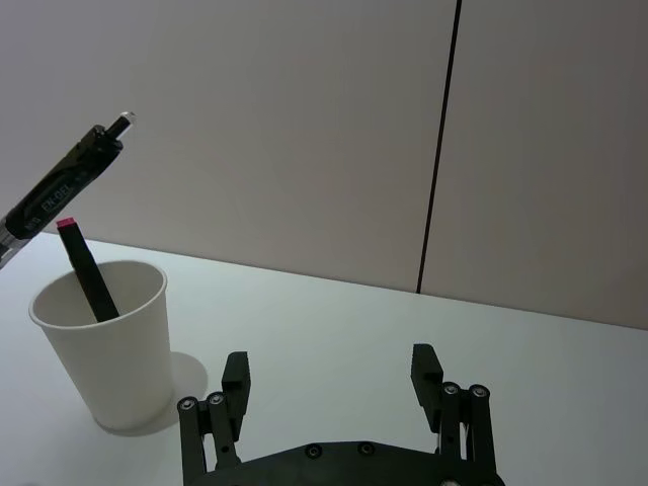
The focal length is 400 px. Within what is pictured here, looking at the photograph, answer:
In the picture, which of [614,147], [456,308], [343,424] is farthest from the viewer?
[456,308]

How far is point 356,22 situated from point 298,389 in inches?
13.32

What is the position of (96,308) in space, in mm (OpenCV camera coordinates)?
(-173, 50, 304)

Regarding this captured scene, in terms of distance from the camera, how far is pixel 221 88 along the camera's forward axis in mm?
433

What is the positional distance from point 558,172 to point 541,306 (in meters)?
0.15

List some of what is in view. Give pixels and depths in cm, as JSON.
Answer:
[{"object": "dark marker", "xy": [86, 271], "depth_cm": 30.0}]

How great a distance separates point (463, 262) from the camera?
0.45 metres

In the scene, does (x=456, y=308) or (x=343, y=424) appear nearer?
(x=343, y=424)

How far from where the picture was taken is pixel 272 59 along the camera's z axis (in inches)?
15.93

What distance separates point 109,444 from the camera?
0.984ft

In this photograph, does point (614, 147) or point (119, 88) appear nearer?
point (614, 147)

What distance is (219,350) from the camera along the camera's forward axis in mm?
390

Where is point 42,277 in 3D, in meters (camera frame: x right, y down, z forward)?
(-0.351, 0.043, 0.496)

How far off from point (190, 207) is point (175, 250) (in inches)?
3.02

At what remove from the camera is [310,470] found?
0.11 meters

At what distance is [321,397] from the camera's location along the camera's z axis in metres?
0.34

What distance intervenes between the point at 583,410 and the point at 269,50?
440mm

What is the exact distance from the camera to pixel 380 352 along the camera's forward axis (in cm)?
39.1
